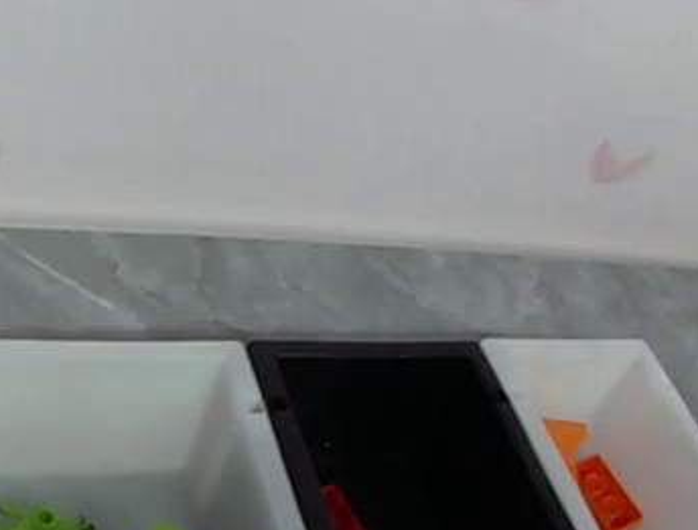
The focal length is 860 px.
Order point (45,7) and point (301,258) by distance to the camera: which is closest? Point (45,7).
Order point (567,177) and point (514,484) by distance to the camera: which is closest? Point (514,484).
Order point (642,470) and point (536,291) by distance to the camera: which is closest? Point (642,470).
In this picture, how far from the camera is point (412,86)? ~54.0 centimetres.
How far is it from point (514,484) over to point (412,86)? ~27.6 centimetres.
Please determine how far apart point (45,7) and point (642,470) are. ~41.1 centimetres.
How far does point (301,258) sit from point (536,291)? ~18.3 centimetres.
